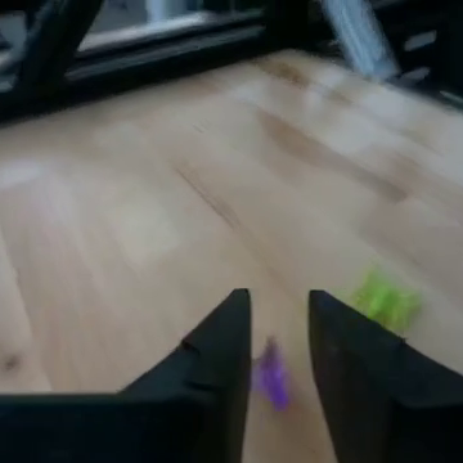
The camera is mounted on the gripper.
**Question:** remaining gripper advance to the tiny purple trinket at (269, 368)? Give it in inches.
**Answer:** 0.6 inches in the pointing direction.

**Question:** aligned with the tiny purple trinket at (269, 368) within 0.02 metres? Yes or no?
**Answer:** No.

